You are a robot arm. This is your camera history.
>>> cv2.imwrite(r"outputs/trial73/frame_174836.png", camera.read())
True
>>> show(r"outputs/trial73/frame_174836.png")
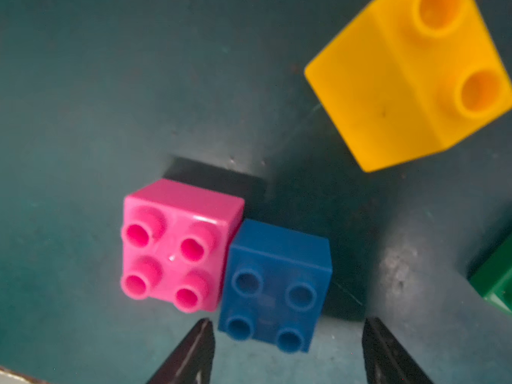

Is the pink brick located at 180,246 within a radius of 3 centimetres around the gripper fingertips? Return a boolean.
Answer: false
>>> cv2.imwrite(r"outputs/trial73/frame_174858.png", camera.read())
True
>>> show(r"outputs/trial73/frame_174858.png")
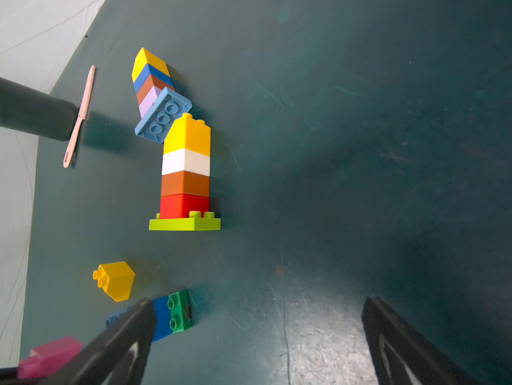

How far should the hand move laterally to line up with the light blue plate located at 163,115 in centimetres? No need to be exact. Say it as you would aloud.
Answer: eleven centimetres left
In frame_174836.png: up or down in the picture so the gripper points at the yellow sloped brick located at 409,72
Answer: up
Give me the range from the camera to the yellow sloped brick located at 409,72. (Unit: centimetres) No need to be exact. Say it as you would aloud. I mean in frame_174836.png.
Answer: five centimetres
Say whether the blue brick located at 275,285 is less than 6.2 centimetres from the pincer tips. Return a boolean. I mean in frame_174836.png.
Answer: true
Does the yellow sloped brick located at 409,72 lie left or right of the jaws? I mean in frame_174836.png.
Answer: right
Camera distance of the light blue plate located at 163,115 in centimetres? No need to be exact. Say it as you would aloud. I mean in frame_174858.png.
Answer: twenty-five centimetres
